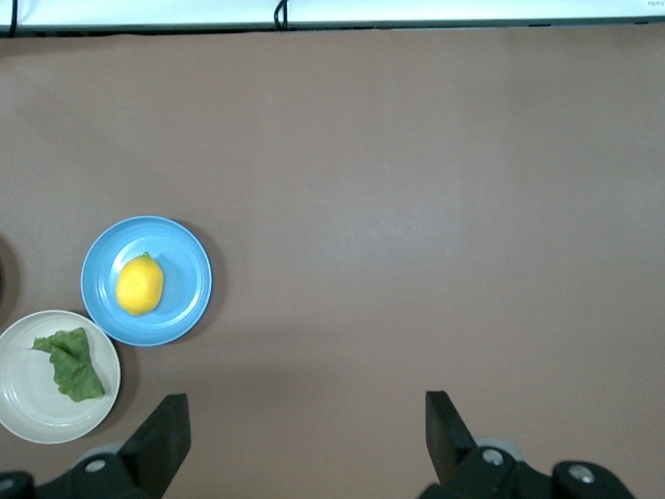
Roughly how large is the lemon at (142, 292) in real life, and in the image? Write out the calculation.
True size ≈ 7.7 cm
Opposite edges: (128, 262), (151, 310)
Apparent size = √((151 − 128)² + (310 − 262)²) = 53 px
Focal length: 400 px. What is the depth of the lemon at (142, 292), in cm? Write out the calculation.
Depth = focal length × true size / apparent size = 400 × 7.7 / 53 = 58.1 cm
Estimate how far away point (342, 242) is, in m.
0.641
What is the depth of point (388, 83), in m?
0.651
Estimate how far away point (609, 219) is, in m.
0.648
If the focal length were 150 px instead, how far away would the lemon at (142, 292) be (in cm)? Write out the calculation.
Depth = focal length × true size / apparent size = 150 × 7.7 / 53 = 21.8 cm
